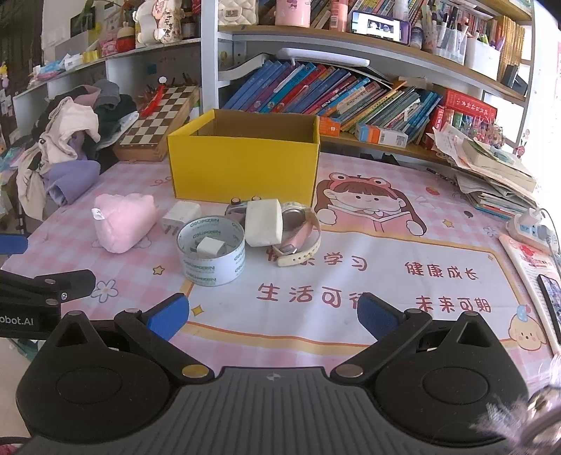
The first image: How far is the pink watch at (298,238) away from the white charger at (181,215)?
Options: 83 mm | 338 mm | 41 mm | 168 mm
168 mm
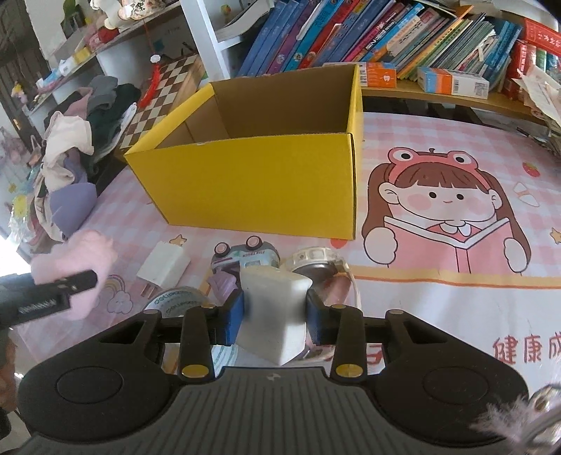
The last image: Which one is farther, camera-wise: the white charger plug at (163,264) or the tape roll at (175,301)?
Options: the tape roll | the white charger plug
the white charger plug
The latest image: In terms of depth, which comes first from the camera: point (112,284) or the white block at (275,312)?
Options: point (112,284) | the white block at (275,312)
the white block at (275,312)
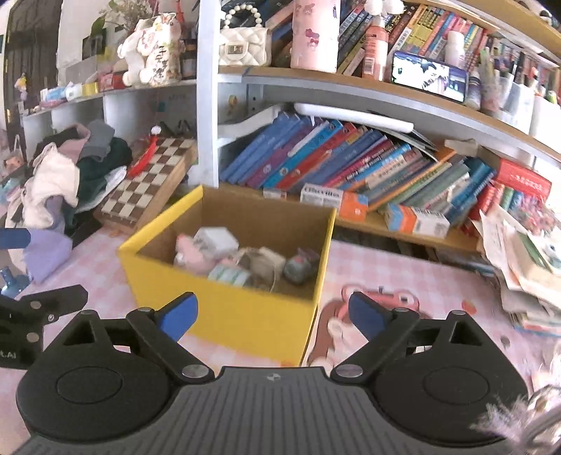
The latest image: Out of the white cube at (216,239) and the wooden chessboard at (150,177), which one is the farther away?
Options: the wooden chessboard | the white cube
the wooden chessboard
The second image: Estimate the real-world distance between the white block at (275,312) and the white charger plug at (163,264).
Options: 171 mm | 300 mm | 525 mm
171 mm
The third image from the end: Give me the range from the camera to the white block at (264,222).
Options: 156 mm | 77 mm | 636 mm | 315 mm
315 mm
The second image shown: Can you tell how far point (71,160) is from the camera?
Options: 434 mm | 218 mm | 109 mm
434 mm
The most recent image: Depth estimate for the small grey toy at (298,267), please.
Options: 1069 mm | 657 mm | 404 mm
404 mm
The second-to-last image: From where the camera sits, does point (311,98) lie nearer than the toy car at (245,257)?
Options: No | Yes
No
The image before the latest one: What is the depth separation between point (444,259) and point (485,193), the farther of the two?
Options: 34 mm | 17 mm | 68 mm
34 mm
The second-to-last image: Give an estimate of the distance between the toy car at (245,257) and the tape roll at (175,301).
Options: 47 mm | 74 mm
74 mm
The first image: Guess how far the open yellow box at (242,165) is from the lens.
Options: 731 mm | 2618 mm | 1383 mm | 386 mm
386 mm
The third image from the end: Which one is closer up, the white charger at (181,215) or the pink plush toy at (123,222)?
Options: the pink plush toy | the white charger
the pink plush toy
